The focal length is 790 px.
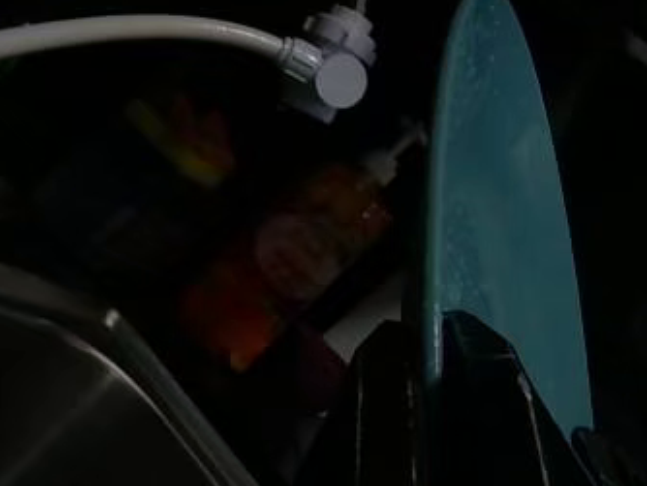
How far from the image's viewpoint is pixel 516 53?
20.0 cm

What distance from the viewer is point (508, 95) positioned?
199 mm

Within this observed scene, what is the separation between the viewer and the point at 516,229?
0.214 metres

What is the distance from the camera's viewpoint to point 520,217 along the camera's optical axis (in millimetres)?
217

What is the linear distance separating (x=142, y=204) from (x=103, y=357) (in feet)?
0.404

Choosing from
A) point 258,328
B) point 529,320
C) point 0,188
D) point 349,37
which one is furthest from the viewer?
point 258,328

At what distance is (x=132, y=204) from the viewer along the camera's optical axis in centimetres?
62.4

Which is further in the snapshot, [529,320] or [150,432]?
[150,432]

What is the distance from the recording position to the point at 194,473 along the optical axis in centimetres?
58.6

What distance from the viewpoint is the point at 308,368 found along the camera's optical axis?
2.437 feet

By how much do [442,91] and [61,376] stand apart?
51.6 centimetres

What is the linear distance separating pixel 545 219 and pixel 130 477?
0.454 metres

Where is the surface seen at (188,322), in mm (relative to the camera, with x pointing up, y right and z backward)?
(-71, -120, -703)

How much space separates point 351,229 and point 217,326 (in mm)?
149

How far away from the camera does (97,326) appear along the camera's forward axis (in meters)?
0.632

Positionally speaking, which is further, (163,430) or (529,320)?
(163,430)

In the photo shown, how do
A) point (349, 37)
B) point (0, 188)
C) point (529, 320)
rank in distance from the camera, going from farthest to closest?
1. point (0, 188)
2. point (349, 37)
3. point (529, 320)

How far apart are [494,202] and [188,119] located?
0.468 m

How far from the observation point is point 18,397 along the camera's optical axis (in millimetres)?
572

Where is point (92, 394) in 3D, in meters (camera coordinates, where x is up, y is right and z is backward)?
(-0.115, -0.175, -0.599)

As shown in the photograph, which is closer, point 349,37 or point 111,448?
point 349,37

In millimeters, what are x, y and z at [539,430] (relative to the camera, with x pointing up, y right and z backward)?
(-19, 21, -76)
